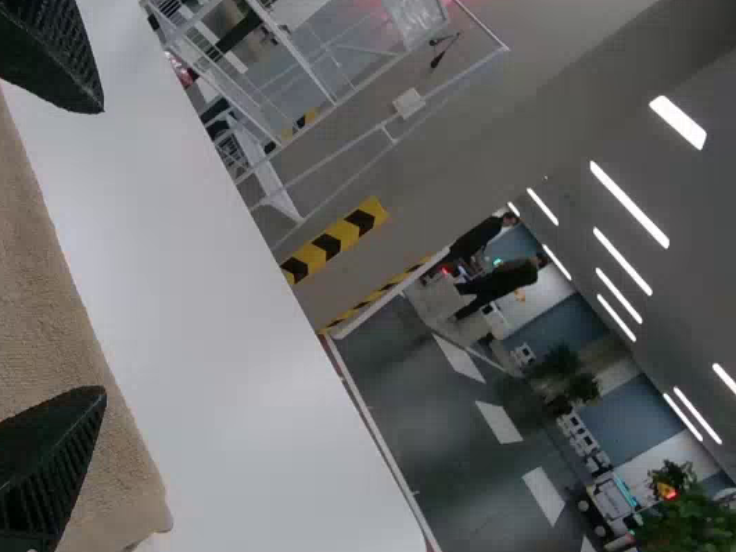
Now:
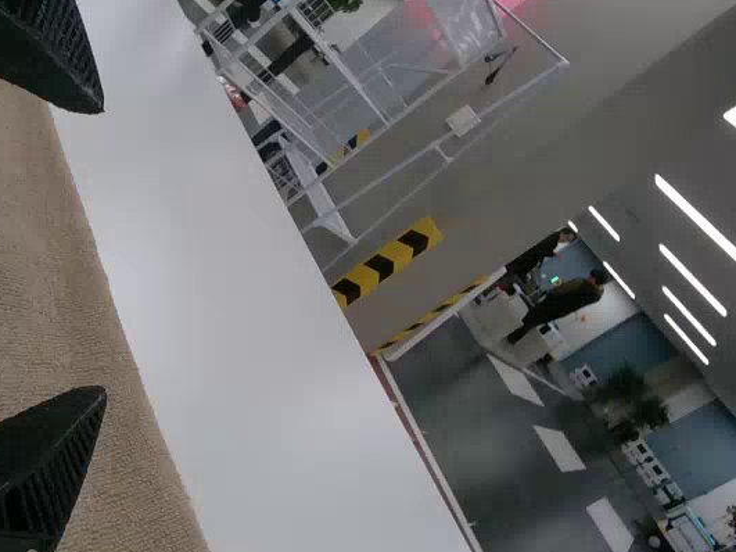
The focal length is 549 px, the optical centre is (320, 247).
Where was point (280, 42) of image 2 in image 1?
[229, 19]
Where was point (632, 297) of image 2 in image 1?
[568, 278]
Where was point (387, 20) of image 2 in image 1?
[336, 1]
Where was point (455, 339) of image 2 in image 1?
[400, 317]
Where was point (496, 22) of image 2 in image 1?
[441, 8]
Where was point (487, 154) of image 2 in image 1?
[431, 136]
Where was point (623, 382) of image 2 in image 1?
[559, 359]
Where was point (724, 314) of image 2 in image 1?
[649, 293]
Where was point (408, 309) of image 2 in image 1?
[354, 288]
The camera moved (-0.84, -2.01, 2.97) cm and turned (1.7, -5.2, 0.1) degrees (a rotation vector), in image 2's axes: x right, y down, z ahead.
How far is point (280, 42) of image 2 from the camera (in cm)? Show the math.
Same point in image 1: (229, 19)
Lens distortion: small
Without the rotation = (229, 19) rotated by (-1.7, 5.2, -0.1) degrees = (280, 40)
Parallax in y = 40 - 42 = -2 px, too small to triangulate
Depth by eye ≈ 678.3 cm
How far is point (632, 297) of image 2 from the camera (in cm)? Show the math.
Same point in image 1: (568, 278)
Lens distortion: small
Without the rotation = (568, 278) rotated by (-1.7, 5.2, -0.1) degrees = (631, 296)
Parallax in x = 631 - 632 = -1 px, too small to triangulate
Depth by eye ≈ 824.8 cm
